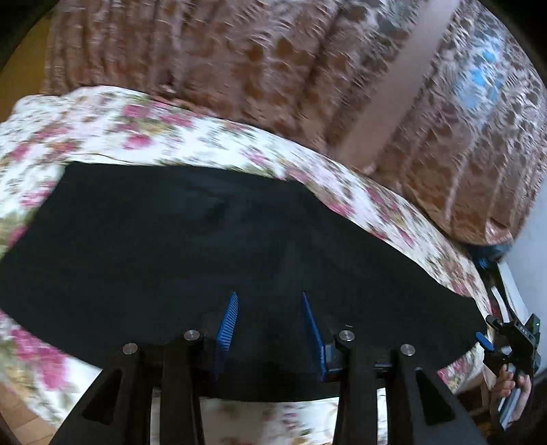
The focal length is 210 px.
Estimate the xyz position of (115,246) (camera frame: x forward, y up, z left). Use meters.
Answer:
(0.149, -0.007, 0.134)

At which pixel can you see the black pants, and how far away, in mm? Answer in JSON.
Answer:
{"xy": [191, 246], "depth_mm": 180}

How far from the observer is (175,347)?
66 millimetres

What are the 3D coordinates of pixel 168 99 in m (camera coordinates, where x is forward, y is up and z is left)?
(0.391, 0.341, 0.247)

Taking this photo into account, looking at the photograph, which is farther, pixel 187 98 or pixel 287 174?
pixel 187 98

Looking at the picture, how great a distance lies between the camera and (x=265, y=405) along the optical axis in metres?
0.122

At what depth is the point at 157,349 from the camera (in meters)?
0.067

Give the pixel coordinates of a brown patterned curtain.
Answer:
(256, 51)

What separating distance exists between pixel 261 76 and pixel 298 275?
422mm

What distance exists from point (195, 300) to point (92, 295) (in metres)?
0.086

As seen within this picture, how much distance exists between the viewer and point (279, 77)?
363 mm

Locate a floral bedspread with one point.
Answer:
[103,127]

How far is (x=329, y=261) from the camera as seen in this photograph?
0.760ft

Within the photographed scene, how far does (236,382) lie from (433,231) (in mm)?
751

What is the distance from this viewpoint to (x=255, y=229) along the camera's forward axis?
22.2 centimetres

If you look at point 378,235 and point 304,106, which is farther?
point 304,106

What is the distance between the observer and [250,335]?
0.496 ft

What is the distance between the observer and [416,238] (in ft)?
1.511

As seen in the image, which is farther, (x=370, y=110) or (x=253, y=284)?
(x=370, y=110)

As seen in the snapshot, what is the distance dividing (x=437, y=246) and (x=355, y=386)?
67.2 centimetres
